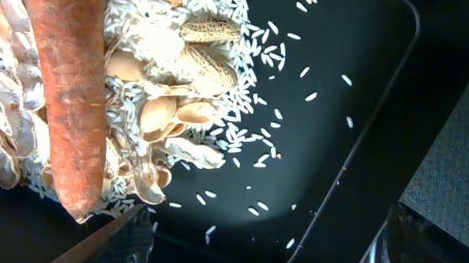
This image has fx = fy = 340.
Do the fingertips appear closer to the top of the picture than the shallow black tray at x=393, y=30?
No

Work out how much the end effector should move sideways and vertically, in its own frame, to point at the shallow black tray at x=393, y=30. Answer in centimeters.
Right by 5.9 cm / up by 3.2 cm

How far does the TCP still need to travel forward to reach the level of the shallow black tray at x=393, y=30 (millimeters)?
~92 mm

